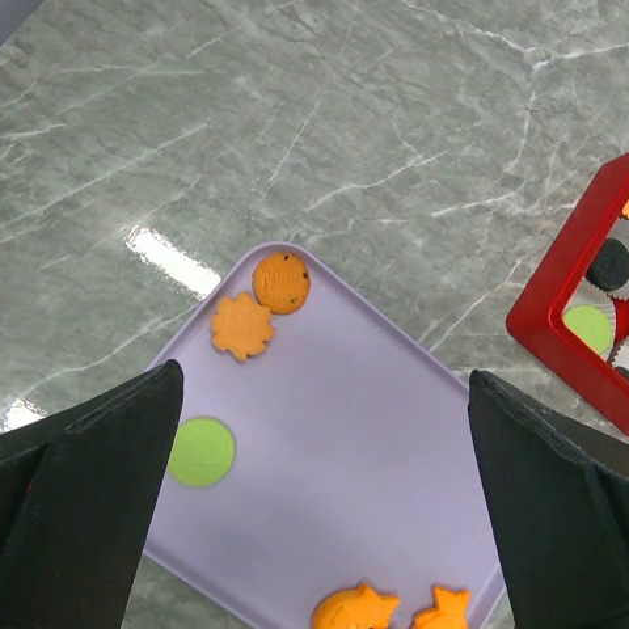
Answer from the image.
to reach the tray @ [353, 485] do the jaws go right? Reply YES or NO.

YES

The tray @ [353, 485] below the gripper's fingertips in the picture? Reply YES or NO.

YES

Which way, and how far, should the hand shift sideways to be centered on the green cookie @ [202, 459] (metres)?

left: 0.088m

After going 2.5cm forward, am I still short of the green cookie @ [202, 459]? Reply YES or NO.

YES

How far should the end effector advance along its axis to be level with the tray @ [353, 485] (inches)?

2.4in

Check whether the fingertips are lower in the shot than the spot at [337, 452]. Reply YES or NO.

NO

